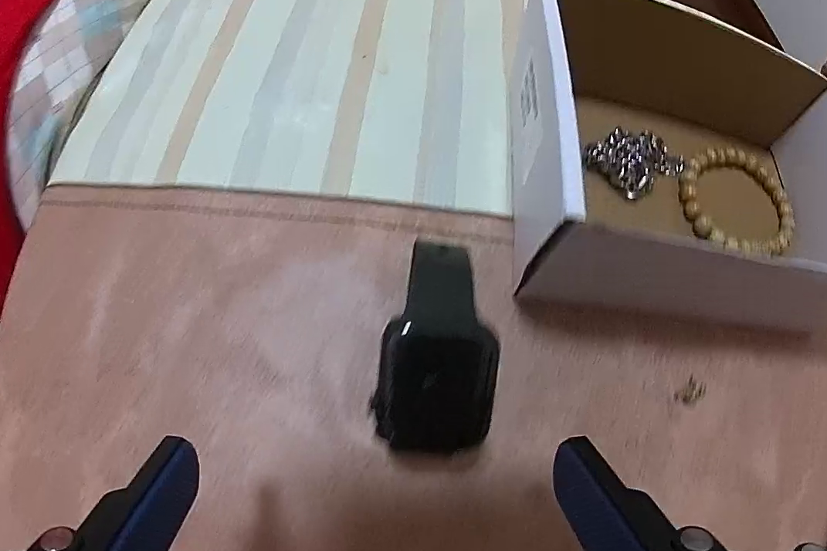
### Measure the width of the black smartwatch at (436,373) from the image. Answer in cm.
Looks like 3.3 cm.

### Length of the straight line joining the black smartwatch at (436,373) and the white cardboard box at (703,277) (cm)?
About 9.9 cm.

